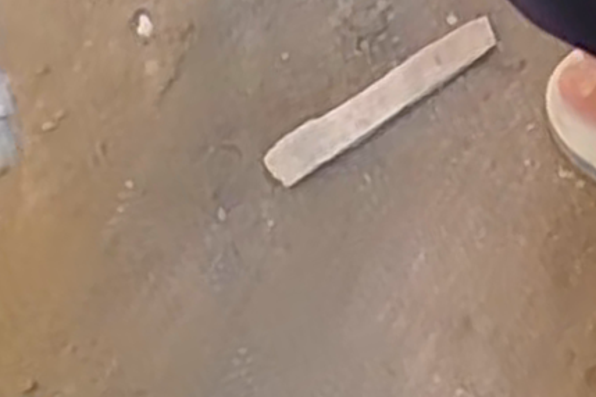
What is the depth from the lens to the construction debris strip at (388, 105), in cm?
60.8
